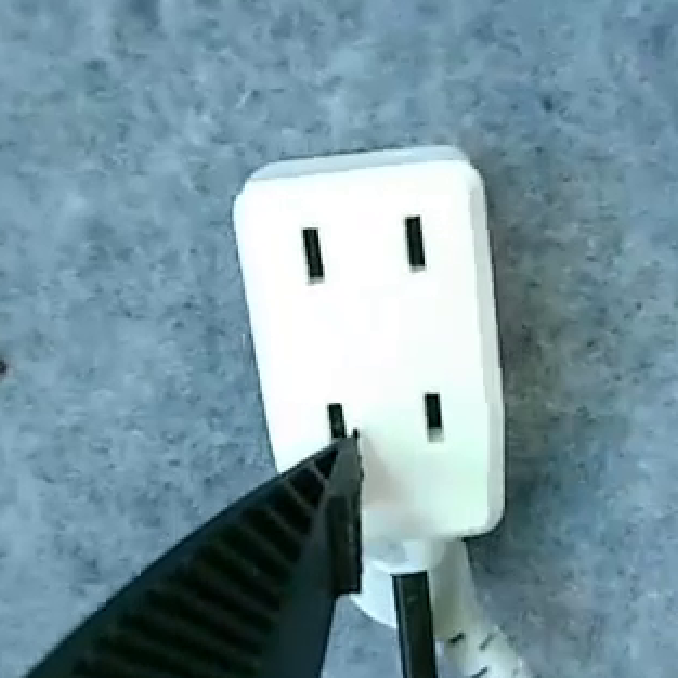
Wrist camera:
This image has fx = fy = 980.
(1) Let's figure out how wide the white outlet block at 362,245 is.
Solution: 3.2 cm.
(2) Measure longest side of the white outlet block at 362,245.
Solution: 5.5 cm.
